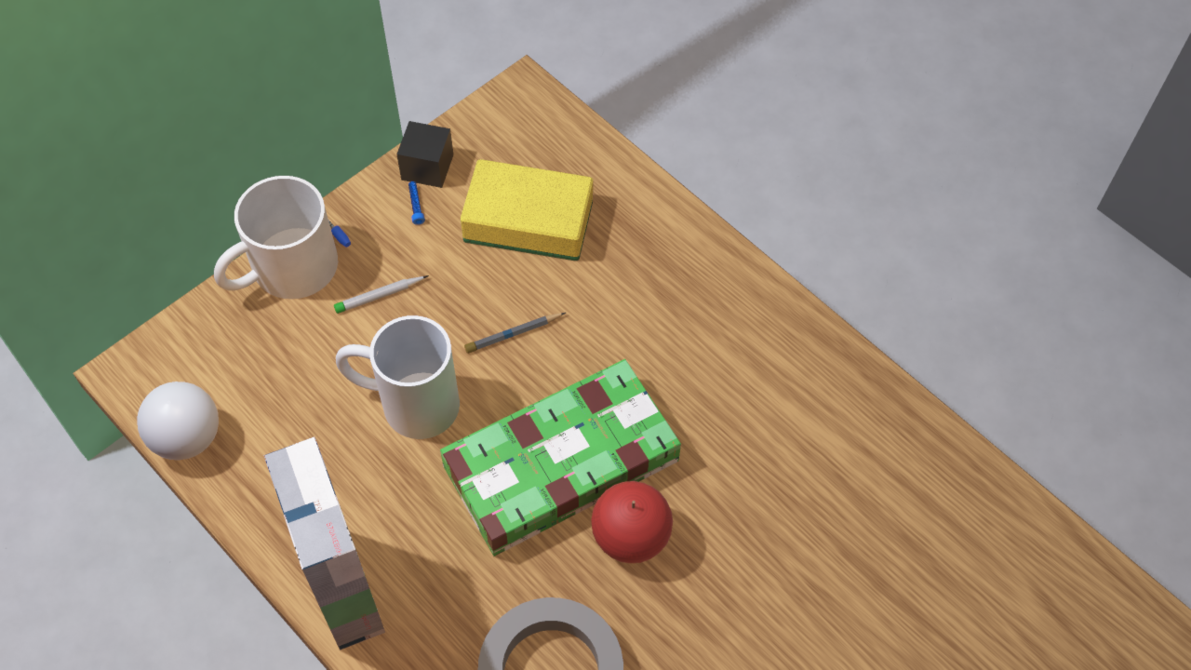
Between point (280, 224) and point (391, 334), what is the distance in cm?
21.2

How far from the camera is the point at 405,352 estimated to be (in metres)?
1.245

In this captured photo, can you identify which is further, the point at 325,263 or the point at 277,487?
the point at 325,263

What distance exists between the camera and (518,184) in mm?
1345

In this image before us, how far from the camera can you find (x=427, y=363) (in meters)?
1.266

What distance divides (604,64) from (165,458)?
4.021 ft

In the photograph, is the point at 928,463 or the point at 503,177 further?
the point at 503,177

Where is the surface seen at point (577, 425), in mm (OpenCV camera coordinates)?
(-15, 77, 1221)

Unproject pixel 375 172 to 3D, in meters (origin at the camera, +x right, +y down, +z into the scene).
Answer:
(-0.214, -0.158, 1.398)

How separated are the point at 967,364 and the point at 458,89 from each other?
2.867 feet

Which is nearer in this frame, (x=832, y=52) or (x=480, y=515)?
(x=480, y=515)

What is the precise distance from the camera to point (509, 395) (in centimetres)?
127.6

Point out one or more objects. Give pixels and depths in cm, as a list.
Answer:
- bolt (416, 205): 136.7 cm
- ball (178, 421): 119.1 cm

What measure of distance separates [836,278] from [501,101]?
77.2cm

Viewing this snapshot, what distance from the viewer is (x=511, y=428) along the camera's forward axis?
4.000 feet

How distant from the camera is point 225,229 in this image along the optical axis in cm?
178.7

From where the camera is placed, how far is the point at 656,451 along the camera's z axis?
120.9 cm

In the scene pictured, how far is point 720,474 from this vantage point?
1.239 metres
